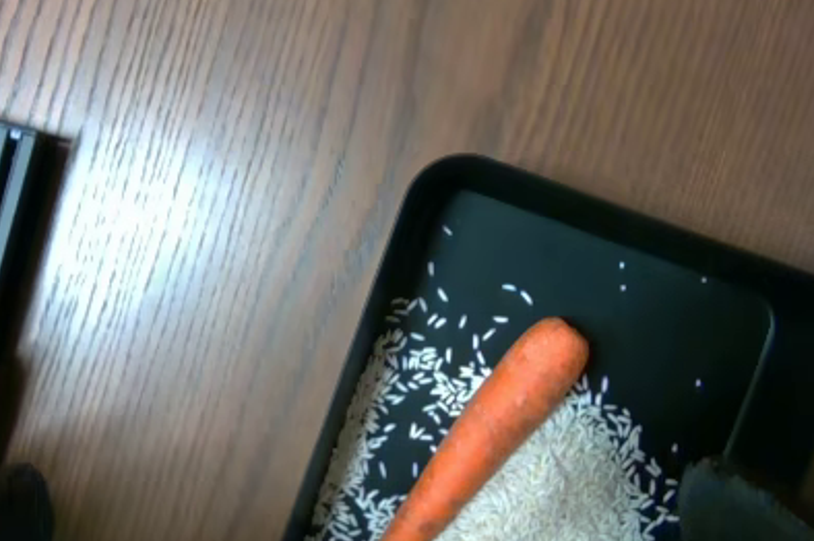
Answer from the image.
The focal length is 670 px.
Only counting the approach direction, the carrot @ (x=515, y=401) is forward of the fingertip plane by 15.5 cm.
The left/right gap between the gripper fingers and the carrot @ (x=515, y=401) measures 6.3 cm right.
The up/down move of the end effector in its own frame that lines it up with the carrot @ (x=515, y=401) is 10.5 cm down.
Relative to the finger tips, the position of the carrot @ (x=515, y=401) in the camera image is higher.
